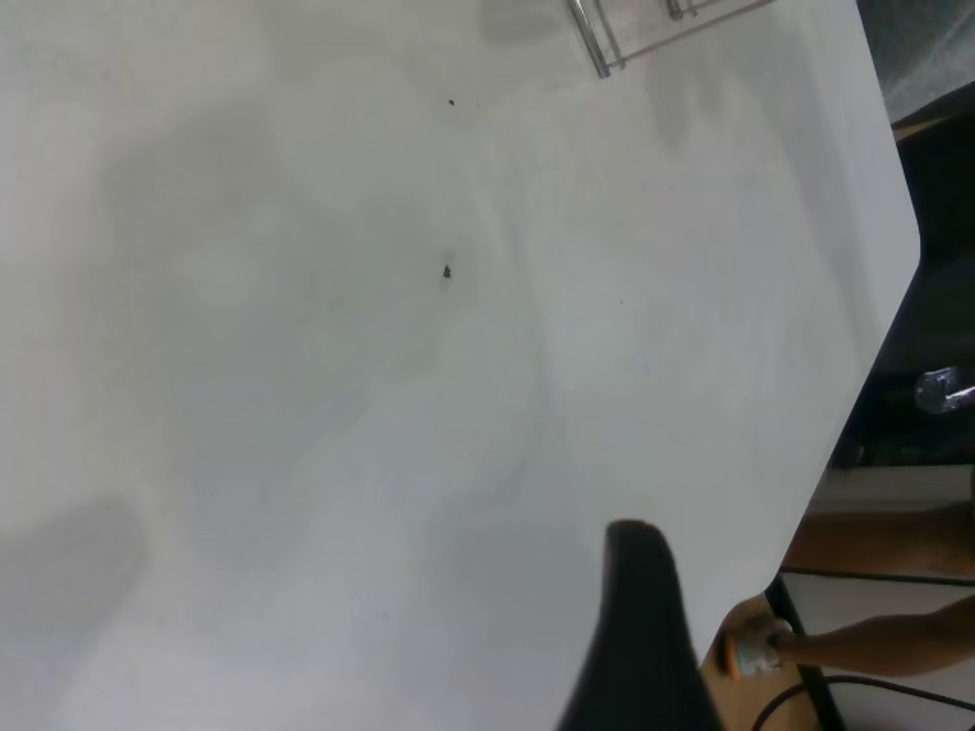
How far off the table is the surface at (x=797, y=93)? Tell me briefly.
Measured up from the table, the surface at (x=797, y=93) is at 0.000 meters.
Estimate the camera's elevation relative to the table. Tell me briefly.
The camera is 0.234 meters above the table.
